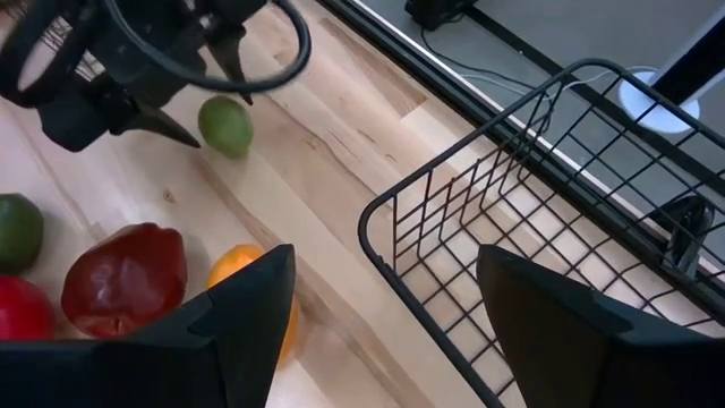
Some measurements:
Forward gap along the approach axis between gripper tips and the basket at x=544, y=239? Use centimeters. Leave out the unit.

19.7

How much do the fingers need to go left or right to get in line with the basket at x=544, y=239? Use centimeters. Leave out the unit. Count right as positive.

15.2

